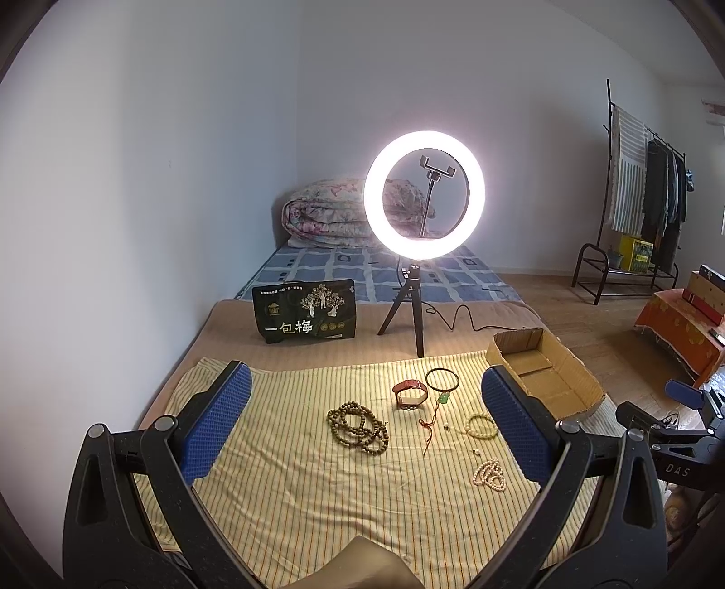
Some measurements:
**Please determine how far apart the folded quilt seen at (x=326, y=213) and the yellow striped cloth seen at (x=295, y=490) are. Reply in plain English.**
Around 118.2 cm, point to point.

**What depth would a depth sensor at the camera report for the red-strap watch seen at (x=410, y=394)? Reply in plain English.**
About 50.0 cm from the camera.

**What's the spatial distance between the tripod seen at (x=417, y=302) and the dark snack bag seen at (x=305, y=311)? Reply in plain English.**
Estimated: 25.1 cm.

